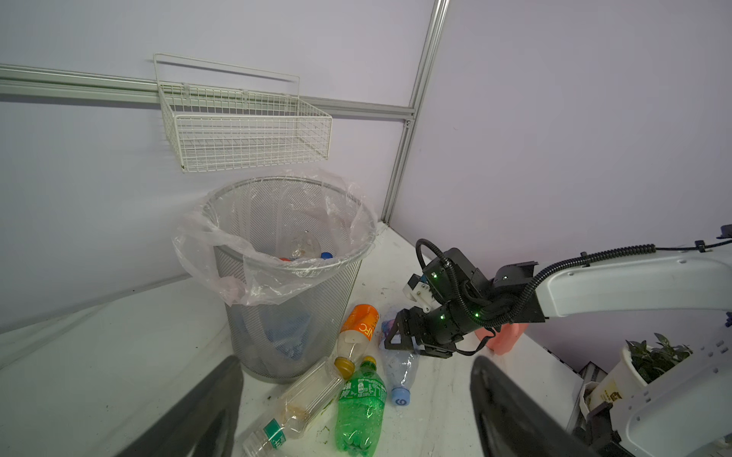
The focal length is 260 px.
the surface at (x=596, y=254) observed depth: 32.0 centimetres.
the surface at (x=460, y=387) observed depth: 52.9 centimetres.
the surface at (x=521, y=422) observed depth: 6.7 centimetres.
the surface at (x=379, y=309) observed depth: 65.7 centimetres.
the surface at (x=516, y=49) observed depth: 63.2 centimetres.
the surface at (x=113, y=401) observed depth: 40.1 centimetres.
